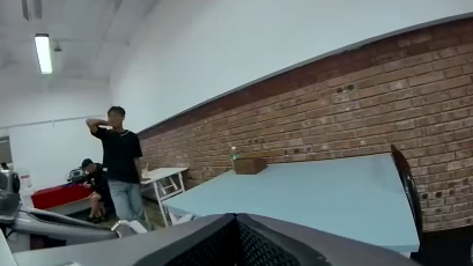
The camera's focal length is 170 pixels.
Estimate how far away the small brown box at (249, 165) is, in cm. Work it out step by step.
Physical span ~ 23.4 cm
Endpoints: (234, 165), (266, 165)
Span in pixels = 266 - 234 = 32 px
Depth = focal length * physical span / span in pixels = 170 * 23.4 / 32 = 124.3 cm
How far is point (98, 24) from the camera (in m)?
1.999
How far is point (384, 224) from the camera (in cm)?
34.8
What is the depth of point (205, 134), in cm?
181.2
